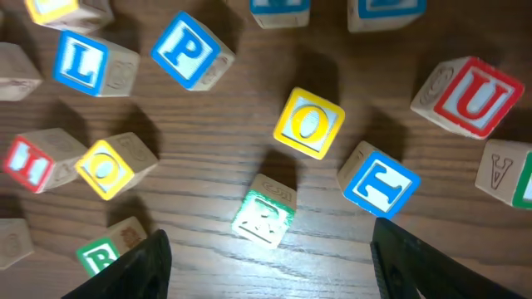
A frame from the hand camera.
What's the spacing between the jaw tips and the yellow-faced cube at (311, 120) in inches? Digits only.
2.8
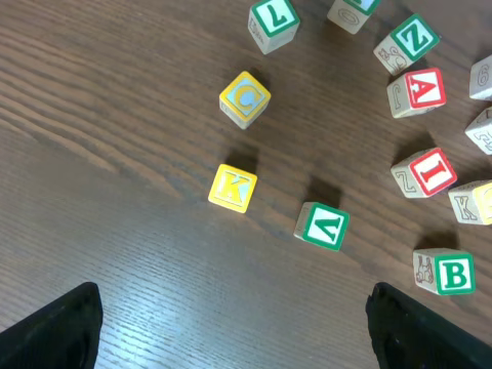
What's the spacing between the jaw tips and the yellow-faced cube at (233, 188) in inches? Digits only.
6.2
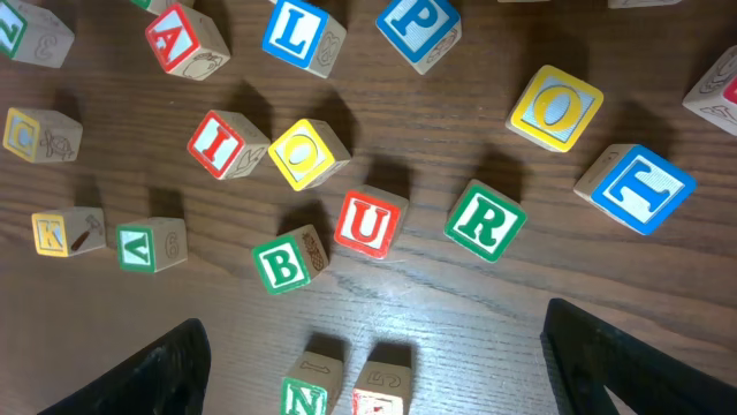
What's the spacing between the jaw tips and the yellow-faced cube at (559, 104) in inches? Digits only.
5.4
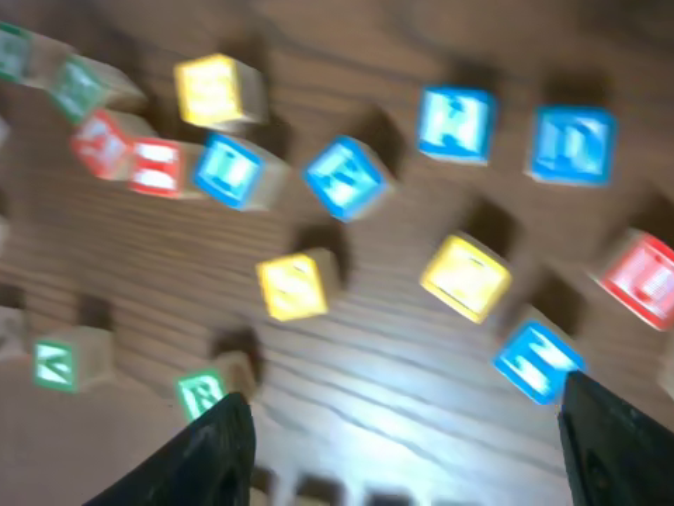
What's the spacing between the jaw tips and the yellow-faced cube at (299, 279) in inches? Digits only.
5.8
